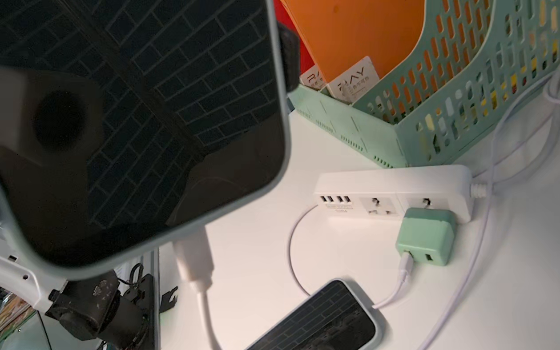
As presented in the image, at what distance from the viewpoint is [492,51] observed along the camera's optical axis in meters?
0.33

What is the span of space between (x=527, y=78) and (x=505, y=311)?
0.768 feet

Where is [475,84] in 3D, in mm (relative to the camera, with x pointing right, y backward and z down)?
(191, -343, -84)

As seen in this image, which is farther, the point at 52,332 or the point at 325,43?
the point at 52,332

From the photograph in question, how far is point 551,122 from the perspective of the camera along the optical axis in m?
0.35

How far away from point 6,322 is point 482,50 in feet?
3.65

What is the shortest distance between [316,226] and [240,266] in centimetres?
11.9

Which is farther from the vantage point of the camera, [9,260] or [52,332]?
[52,332]

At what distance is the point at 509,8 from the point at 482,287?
0.773ft

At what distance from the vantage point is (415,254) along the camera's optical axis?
0.30m

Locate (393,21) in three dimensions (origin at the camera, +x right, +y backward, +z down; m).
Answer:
(0.137, -0.414, -0.179)

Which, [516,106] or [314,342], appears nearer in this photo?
[314,342]

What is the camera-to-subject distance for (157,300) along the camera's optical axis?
457 mm

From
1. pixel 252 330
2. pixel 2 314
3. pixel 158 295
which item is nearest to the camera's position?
pixel 252 330

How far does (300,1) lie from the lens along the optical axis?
0.39 m

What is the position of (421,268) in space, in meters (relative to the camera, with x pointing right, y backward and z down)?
(0.131, -0.312, 0.084)

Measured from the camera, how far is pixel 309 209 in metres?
0.43

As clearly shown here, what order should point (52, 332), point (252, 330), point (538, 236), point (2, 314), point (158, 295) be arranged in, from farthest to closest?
point (2, 314) → point (52, 332) → point (158, 295) → point (252, 330) → point (538, 236)

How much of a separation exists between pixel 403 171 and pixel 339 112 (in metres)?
0.13

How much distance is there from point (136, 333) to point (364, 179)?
37.6cm

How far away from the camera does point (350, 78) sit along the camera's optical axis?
43.5cm

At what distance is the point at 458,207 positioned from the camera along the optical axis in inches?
11.96

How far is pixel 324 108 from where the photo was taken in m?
0.47
